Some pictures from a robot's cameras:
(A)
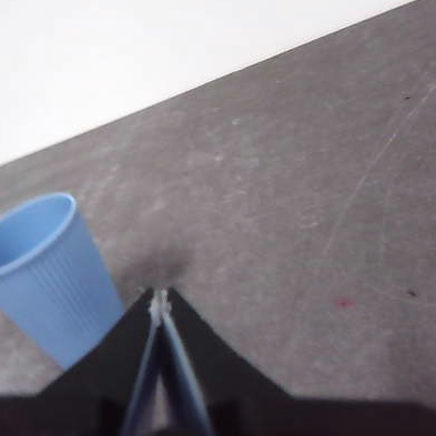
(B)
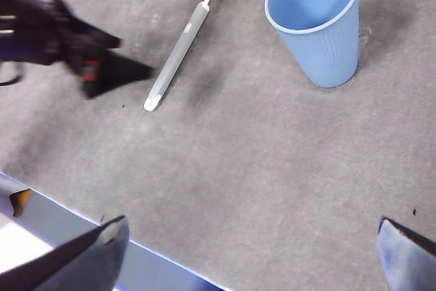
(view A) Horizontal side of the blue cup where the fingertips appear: right
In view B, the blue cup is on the right.
